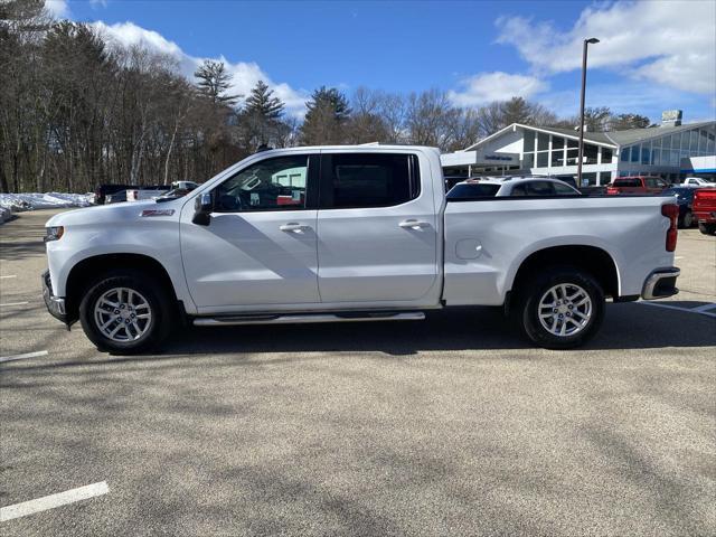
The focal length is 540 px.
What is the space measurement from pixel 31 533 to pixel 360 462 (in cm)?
171

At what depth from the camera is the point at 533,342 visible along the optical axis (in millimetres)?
5418

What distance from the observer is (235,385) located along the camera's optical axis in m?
4.49

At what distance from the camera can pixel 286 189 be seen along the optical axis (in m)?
5.09

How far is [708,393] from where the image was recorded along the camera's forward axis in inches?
169

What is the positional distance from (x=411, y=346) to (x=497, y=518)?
2.90 meters

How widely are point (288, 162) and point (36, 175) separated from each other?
57.6 metres

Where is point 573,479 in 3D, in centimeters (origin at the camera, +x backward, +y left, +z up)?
(-303, -121, -119)

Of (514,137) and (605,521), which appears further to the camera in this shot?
(514,137)

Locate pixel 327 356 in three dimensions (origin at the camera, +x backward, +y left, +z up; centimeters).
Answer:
(-523, 30, -85)

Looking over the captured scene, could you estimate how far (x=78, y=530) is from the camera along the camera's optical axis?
2611 mm

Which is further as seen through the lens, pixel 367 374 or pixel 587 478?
pixel 367 374

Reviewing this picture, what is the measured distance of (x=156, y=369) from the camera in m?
4.89

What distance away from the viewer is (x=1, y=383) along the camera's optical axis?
4.60 meters

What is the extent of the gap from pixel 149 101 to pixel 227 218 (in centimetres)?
5549

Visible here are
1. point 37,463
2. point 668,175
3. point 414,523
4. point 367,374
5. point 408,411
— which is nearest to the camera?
point 414,523

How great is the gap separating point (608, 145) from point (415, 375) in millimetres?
45714

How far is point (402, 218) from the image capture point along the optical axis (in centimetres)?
504

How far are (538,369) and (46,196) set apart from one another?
45737 mm

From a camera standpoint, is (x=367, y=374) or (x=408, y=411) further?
(x=367, y=374)

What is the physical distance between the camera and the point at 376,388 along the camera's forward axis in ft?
14.4

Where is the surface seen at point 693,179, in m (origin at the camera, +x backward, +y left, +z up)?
(-41.78, -25.97, 6.89)

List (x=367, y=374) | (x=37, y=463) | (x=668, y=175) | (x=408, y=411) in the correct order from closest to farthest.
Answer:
(x=37, y=463), (x=408, y=411), (x=367, y=374), (x=668, y=175)
